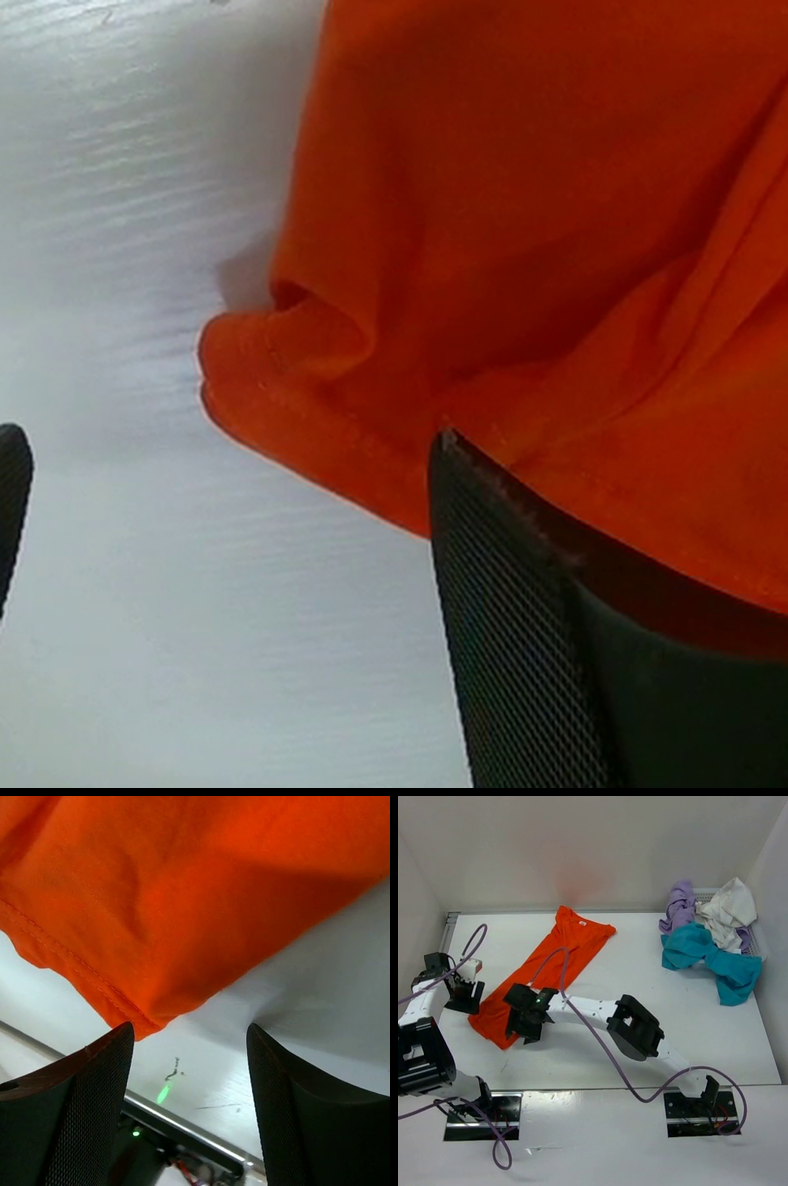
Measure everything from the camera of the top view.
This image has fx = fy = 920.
### lateral delta fingertips to the orange t-shirt at (633, 150)
7.6 cm to the right to line up with the orange t-shirt at (633, 150).

### Along the approach axis only, how far from the fingertips to the orange t-shirt at (633, 150)?
About 5.5 cm.

